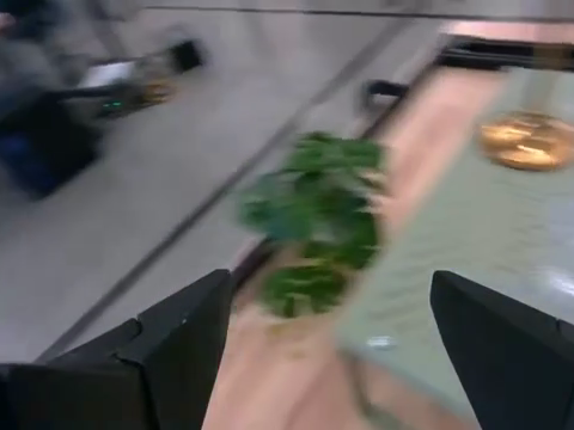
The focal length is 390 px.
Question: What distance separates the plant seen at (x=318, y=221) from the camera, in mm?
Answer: approx. 369 millimetres

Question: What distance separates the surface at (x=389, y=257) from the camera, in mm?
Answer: approx. 235 millimetres

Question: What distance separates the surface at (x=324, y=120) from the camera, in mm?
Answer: approx. 2166 millimetres

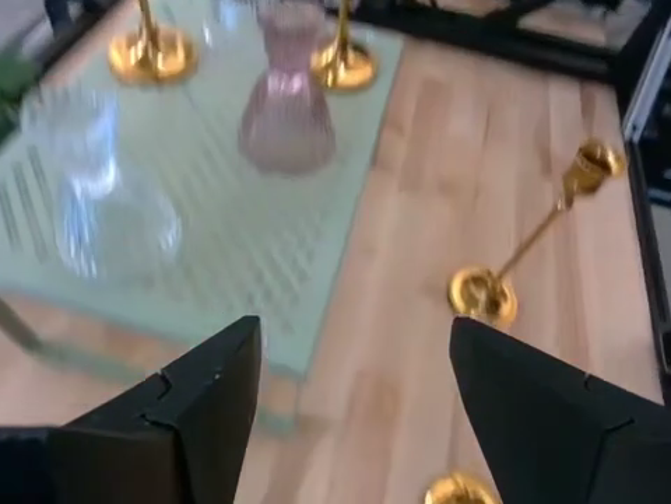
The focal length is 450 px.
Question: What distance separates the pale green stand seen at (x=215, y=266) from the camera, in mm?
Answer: approx. 251 millimetres

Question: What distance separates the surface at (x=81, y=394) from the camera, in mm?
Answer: approx. 342 millimetres

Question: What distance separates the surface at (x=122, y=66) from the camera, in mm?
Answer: approx. 331 millimetres

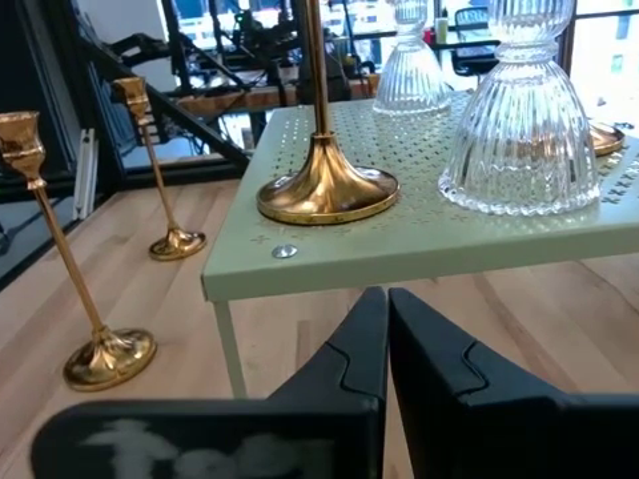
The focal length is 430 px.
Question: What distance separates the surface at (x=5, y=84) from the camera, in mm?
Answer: approx. 755 millimetres

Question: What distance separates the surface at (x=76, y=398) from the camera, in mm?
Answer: approx. 326 millimetres

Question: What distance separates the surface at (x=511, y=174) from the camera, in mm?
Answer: approx. 162 millimetres

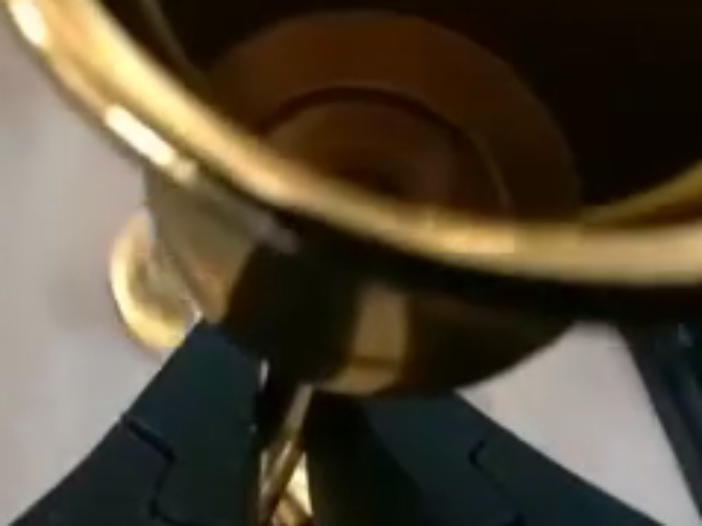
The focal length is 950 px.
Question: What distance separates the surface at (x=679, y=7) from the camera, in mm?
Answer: approx. 78 millimetres

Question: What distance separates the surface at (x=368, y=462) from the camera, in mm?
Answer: approx. 77 millimetres

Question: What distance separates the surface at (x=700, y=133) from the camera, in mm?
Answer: approx. 76 millimetres

